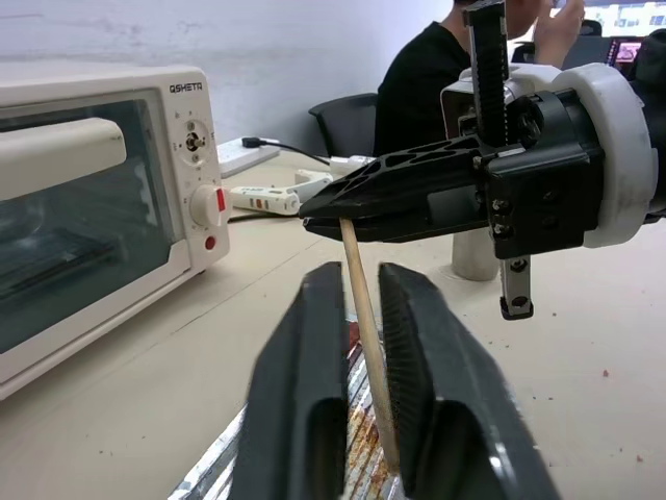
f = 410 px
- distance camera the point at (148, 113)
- 275 mm
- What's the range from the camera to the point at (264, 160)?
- 796 mm
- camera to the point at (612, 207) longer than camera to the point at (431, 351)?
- yes
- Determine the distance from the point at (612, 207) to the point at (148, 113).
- 272 mm
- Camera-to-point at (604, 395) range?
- 270 mm
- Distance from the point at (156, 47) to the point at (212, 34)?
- 127 mm
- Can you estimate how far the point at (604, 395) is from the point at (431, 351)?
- 276 mm
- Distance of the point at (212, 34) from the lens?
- 731 mm
